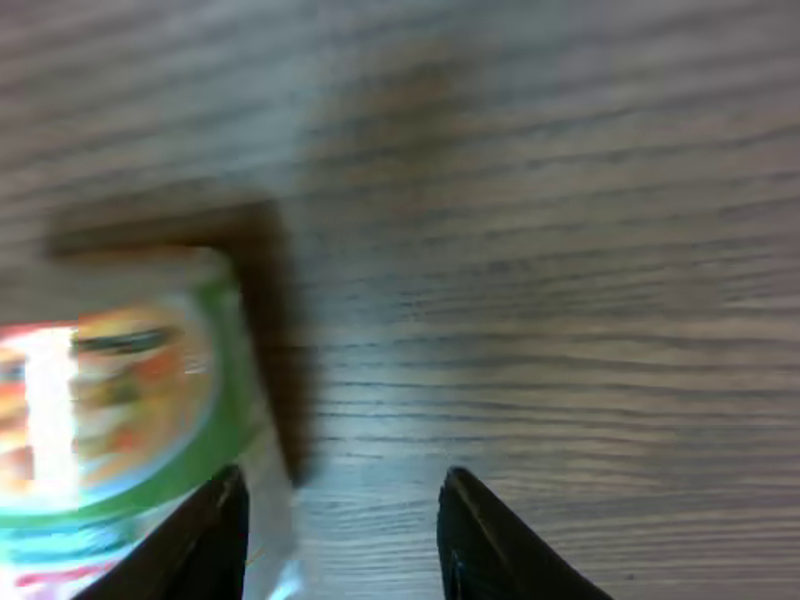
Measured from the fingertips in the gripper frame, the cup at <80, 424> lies 5 cm to the left, 0 cm up and 2 cm forward.
